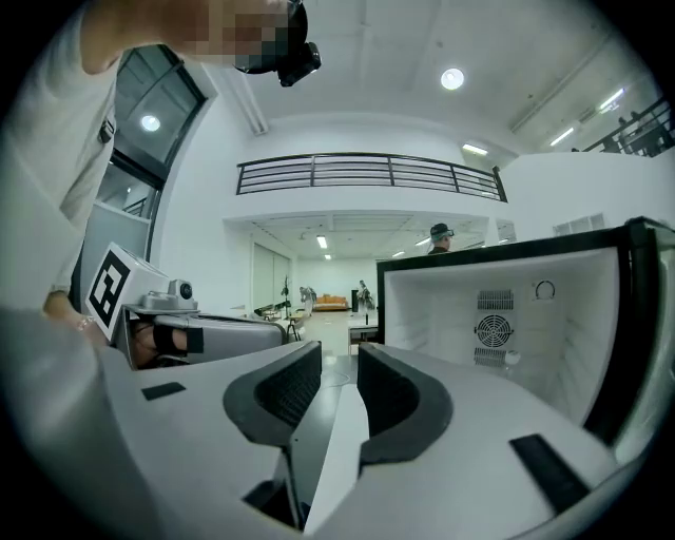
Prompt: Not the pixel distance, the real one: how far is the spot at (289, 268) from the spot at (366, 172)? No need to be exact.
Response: 4.3 meters.

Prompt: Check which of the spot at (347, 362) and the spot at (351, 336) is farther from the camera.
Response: The spot at (351, 336).

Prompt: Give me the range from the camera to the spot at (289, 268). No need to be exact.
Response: 5.9 meters.

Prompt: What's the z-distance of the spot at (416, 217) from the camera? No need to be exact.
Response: 3.0 meters.

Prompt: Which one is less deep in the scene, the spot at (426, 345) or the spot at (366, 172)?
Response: The spot at (426, 345).

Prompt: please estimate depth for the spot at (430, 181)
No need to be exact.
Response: 2.7 meters.

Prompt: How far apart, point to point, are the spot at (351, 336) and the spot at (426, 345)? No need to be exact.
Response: 2.3 meters.

